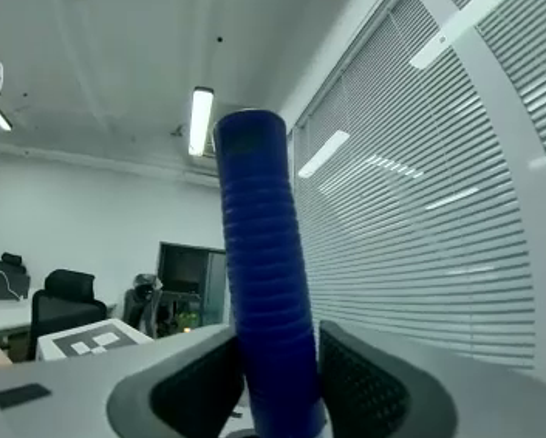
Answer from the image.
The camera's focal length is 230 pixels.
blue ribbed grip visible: Yes.
